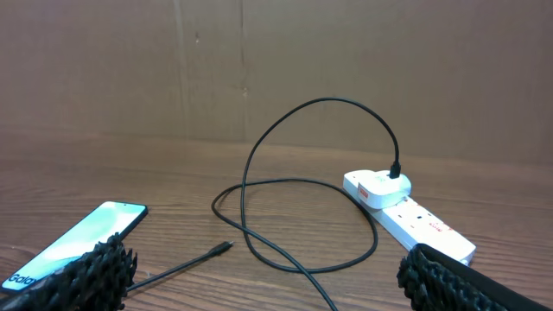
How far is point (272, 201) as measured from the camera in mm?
437

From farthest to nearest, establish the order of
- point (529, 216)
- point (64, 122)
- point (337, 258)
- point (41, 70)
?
point (64, 122), point (41, 70), point (529, 216), point (337, 258)

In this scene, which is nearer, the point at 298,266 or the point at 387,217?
the point at 298,266

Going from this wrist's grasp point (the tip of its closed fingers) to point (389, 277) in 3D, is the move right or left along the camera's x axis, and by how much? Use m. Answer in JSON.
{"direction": "right", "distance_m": 0.127}

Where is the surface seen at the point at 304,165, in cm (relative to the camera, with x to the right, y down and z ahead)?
(5.9, 2.1, 54.9)

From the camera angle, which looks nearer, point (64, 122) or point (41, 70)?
point (41, 70)

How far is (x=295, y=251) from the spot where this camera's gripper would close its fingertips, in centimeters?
26.2

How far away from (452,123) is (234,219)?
1.522ft

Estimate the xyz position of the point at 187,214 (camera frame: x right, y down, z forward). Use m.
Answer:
(-0.127, 0.088, 0.408)

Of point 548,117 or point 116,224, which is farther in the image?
point 548,117

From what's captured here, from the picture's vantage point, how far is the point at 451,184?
48.1 cm

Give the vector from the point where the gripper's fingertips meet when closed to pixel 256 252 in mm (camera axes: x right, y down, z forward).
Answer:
(-21, 84, 243)

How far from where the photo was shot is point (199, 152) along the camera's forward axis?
0.600 m

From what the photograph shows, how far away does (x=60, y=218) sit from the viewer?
39.8 cm

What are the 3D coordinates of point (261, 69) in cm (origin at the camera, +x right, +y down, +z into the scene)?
(-2.6, -17.6, 58.0)

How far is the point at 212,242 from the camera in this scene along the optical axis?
1.174 feet

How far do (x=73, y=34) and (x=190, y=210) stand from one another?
521mm

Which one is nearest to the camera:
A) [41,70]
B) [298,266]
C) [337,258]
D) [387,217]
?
[298,266]

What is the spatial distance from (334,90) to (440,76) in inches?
7.69

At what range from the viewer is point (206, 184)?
0.486 meters

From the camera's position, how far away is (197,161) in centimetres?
56.2

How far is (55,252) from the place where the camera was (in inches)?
13.09

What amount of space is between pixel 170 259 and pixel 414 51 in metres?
0.528

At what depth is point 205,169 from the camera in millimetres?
532

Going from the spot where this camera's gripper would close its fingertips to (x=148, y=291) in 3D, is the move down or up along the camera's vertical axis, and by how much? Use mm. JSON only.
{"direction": "down", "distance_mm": 109}

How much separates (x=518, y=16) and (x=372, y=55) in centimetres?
23.4

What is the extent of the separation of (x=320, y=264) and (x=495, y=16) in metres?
0.506
